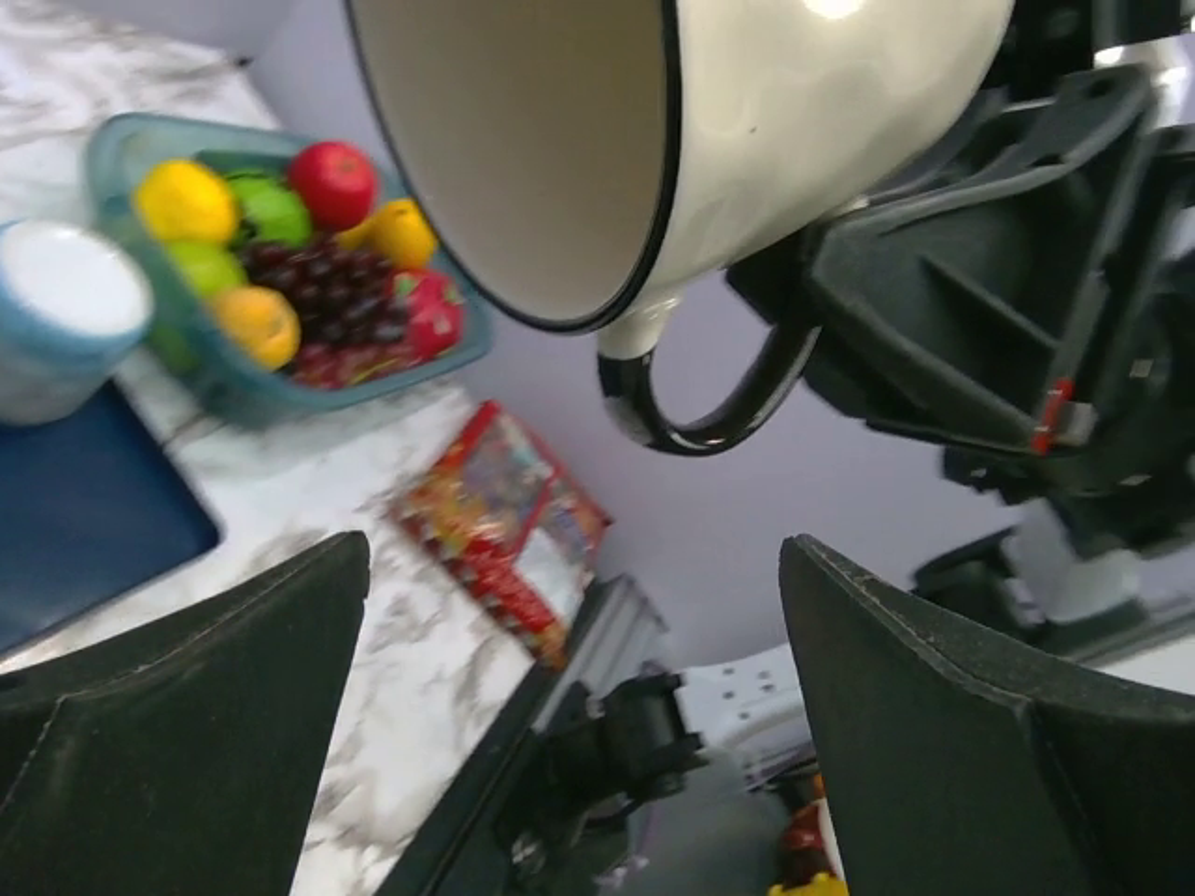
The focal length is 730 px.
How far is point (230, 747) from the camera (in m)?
0.095
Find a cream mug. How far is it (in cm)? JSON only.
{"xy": [674, 92], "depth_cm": 8.3}
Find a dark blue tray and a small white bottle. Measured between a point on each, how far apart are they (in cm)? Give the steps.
Dark blue tray: pixel (101, 514), depth: about 43.3 cm
Small white bottle: pixel (77, 299), depth: about 38.7 cm
Gap in the image plane: about 12.0 cm
Depth gap = 43.3 - 38.7 = 4.6 cm
Straight-line distance = sqrt(gap in the image plane^2 + depth gap^2) = sqrt(12.0^2 + 4.6^2) = 12.9 cm
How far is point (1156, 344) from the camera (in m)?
0.233
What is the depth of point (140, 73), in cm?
66.5
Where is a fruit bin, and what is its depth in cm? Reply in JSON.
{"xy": [238, 391], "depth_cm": 52.1}
